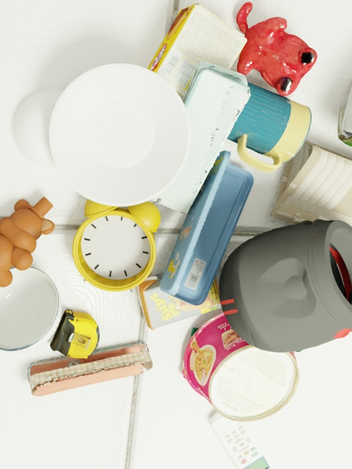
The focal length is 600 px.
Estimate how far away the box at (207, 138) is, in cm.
77.6
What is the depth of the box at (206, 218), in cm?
81.7
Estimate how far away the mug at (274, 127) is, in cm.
80.2
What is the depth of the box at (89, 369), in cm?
88.9
